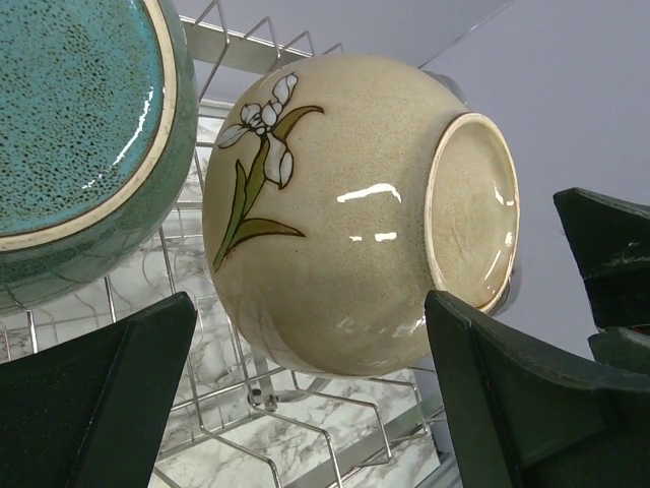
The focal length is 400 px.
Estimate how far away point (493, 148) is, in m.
0.193
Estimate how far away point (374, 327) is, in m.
0.168
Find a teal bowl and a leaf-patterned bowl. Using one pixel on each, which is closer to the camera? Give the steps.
Teal bowl: at (98, 90), depth ≈ 10.3 cm
Leaf-patterned bowl: at (362, 193), depth ≈ 15.7 cm
Comparison: 10.3 < 15.7
Closer to the camera: teal bowl
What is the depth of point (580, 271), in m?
0.247
